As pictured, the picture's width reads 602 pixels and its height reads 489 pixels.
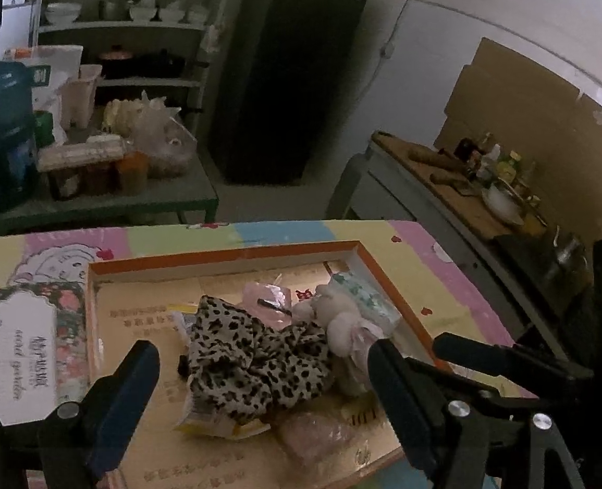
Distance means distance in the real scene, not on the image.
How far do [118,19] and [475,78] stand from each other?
5.880 feet

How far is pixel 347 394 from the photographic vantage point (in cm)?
24.1

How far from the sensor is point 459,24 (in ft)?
3.899

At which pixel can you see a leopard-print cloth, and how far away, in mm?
(254, 363), 198 mm

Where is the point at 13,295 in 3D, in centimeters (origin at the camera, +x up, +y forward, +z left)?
(-3.3, 15.2, 19.6)

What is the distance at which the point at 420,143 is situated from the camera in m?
1.564

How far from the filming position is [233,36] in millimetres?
1622

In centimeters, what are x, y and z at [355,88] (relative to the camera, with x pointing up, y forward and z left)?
(99.6, 185.8, -36.9)

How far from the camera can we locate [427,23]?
133.5 centimetres

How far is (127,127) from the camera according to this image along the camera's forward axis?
0.887 meters

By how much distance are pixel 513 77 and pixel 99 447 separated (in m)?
1.606

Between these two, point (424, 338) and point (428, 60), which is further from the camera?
point (428, 60)

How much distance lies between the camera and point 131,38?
1.375 meters

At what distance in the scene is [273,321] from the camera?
24.1 centimetres

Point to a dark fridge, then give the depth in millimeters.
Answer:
[285, 65], 1563 millimeters

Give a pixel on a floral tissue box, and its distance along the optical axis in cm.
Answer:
(19, 355), 12.6 cm

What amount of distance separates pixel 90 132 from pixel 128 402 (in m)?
1.252

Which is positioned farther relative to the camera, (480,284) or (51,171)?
(480,284)

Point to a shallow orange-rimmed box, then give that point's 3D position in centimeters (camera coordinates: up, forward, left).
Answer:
[217, 256], at (-1.1, 29.2, 7.8)

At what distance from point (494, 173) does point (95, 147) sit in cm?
138.2

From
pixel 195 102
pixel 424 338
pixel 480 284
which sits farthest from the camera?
pixel 195 102
